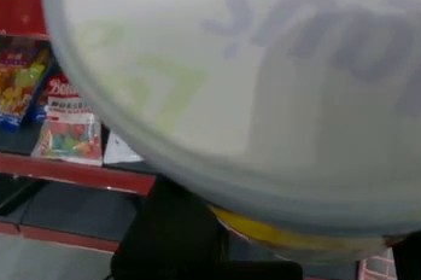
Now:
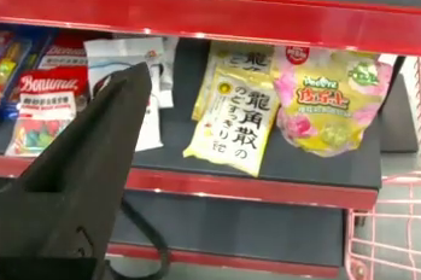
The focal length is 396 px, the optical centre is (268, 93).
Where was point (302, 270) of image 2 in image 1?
out of view
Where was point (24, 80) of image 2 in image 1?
[52, 83]
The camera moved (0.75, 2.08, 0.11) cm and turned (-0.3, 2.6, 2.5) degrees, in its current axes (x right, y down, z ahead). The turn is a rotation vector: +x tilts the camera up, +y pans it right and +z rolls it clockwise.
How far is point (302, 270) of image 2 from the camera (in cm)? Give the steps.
Match in image 1: out of view, so can't triangulate
Estimated depth ~ 98.8 cm
